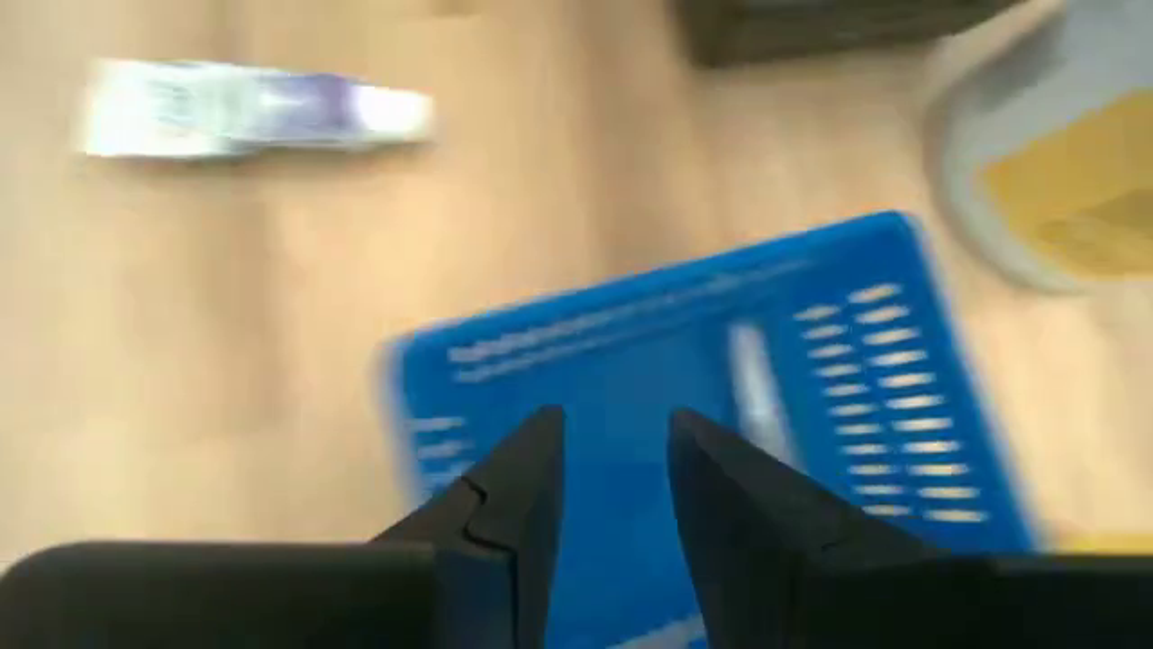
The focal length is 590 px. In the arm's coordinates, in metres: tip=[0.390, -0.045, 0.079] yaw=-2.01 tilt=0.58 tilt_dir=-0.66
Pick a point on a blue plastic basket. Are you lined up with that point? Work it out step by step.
Blue plastic basket: at (609, 350)
Where the gripper would land: (565, 436)
Offset right in the picture ≈ 0.015 m
Offset up in the picture ≈ 0.028 m
Picture right, in the arm's axes = (cos(yaw), sin(yaw)) = (cos(-2.01), sin(-2.01)) = (-0.425, -0.905)
Picture up, in the arm's axes = (-sin(yaw), cos(yaw)) = (0.905, -0.425)
Move = offset right · picture right + offset up · picture up = 0.015 · (-0.425, -0.905) + 0.028 · (0.905, -0.425) = (0.019, -0.025) m
Goal = tip + move = (0.390, -0.045) + (0.019, -0.025) = (0.409, -0.070) m
Distance to move = √(0.019² + (-0.025)²) = 0.031 m
Lined up (within 0.02 m)? 0.031 ≥ 0.02, so no
